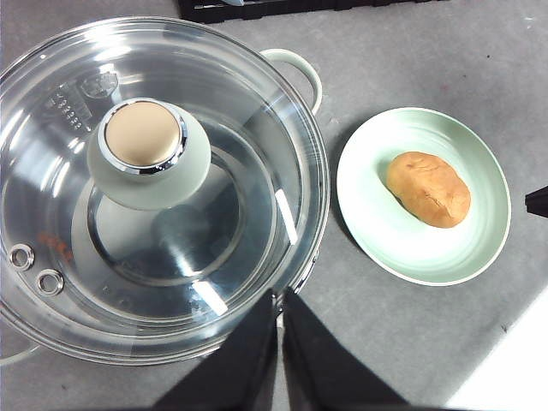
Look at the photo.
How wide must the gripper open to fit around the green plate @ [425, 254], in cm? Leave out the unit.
20.6

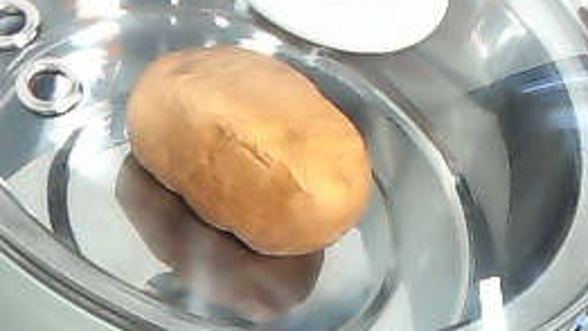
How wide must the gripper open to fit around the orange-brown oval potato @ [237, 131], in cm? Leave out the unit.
6.2

